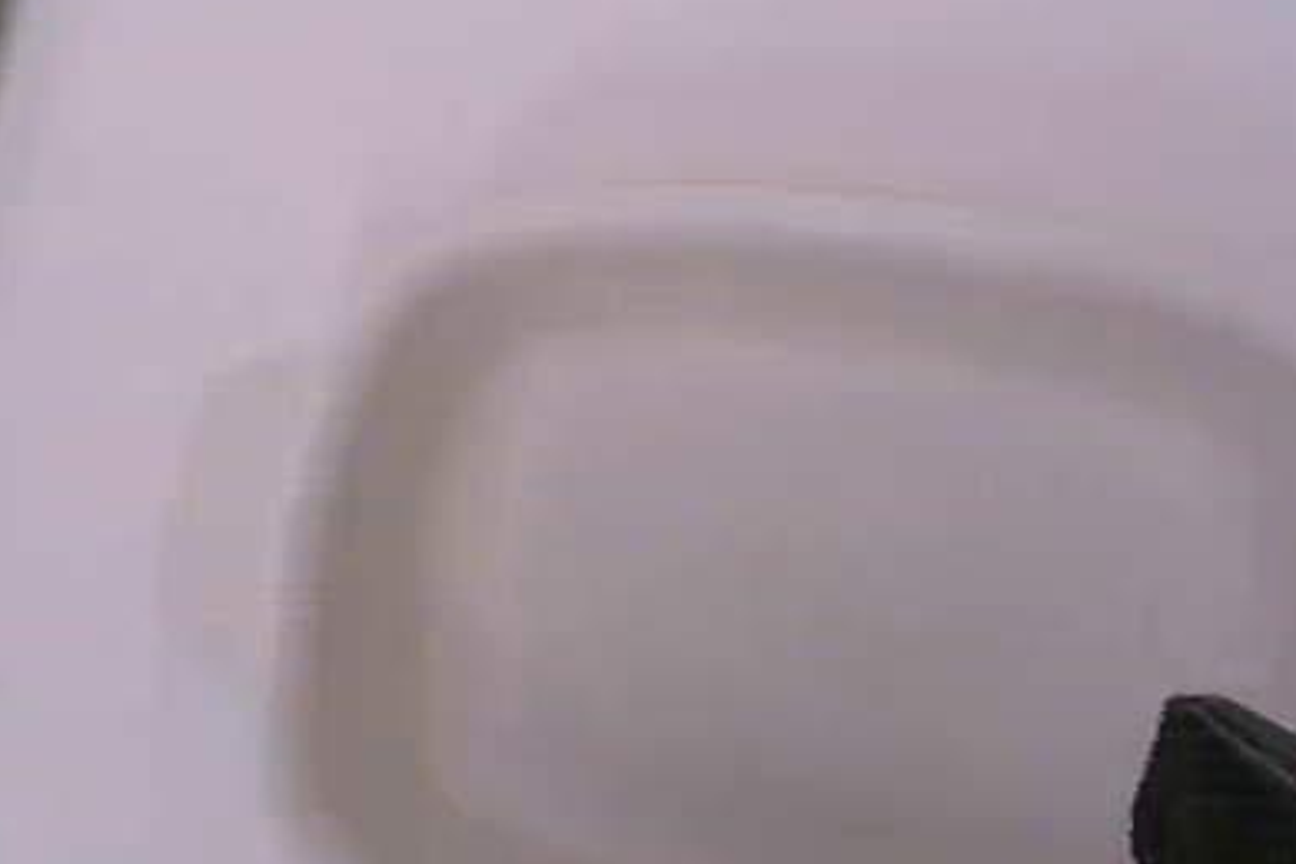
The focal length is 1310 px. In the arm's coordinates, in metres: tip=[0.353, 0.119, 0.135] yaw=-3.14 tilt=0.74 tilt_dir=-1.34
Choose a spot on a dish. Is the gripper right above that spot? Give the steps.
Dish: pixel (855, 483)
Going straight down, the gripper lands at: (717, 699)
Error right in the picture ≈ 0.029 m
Error up in the picture ≈ 0.041 m
Picture right, in the arm's axes = (cos(yaw), sin(yaw)) = (cos(-3.14), sin(-3.14)) = (-1.000, -0.002)
Picture up, in the arm's axes = (-sin(yaw), cos(yaw)) = (0.002, -1.000)
Move = error right × picture right + error up × picture up = 0.029 × (-1.000, -0.002) + 0.041 × (0.002, -1.000) = (-0.029, -0.041) m
Target = tip + move = (0.353, 0.119) + (-0.029, -0.041) = (0.324, 0.078) m
Distance to move = √((-0.029)² + (-0.041)²) = 0.050 m
Lined up (within 0.02 m)? 0.050 ≥ 0.02, so no
